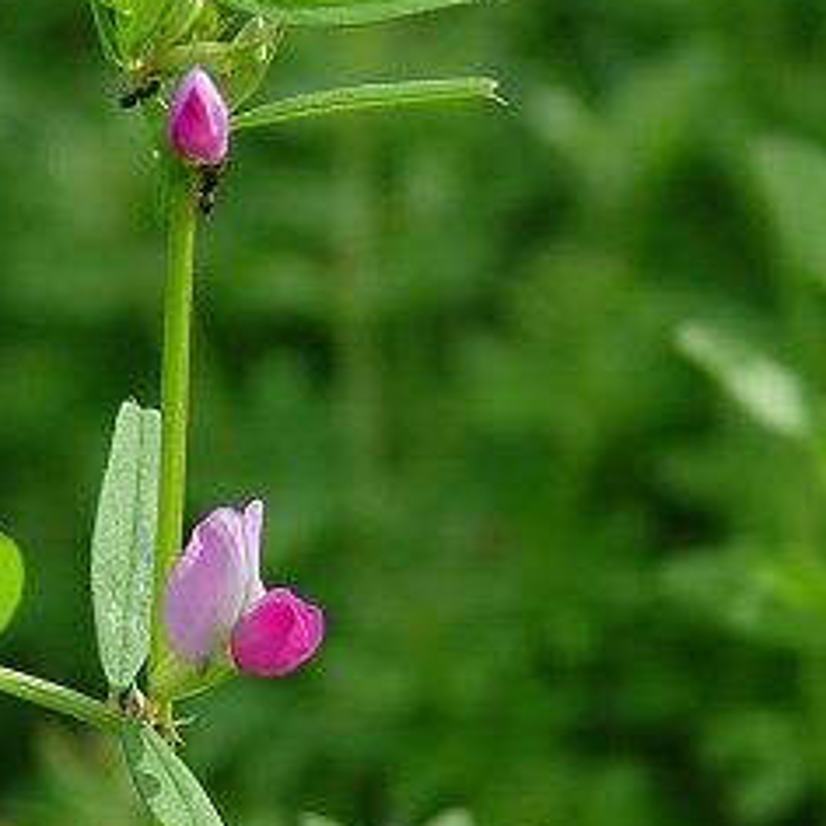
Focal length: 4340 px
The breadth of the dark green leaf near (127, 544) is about five millimetres.
